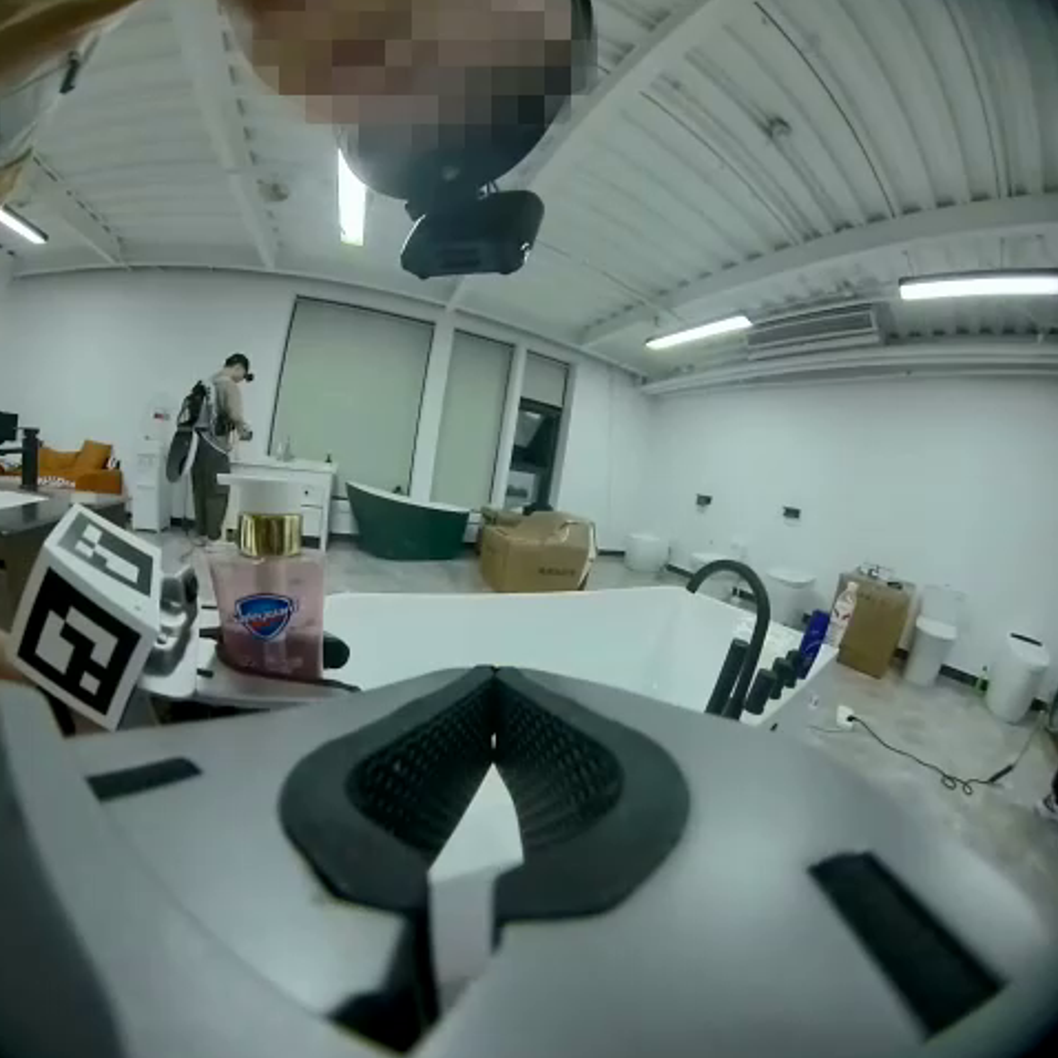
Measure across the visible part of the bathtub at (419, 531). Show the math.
Real size ~ 114.5 cm
Edges: (352, 516), (464, 542)
Size in pixels = sqrt((464 - 352)**2 + (542 - 516)**2) = 115 px
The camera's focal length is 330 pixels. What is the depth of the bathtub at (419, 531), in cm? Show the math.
Depth = focal length * real size / size in pixels = 330 * 114.5 / 115 = 328.6 cm
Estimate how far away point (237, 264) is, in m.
2.38
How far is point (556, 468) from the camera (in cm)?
437.1
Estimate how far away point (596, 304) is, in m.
3.14
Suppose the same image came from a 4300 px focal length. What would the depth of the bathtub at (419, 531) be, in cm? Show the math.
Depth = focal length * real size / size in pixels = 4300 * 114.5 / 115 = 4281.3 cm
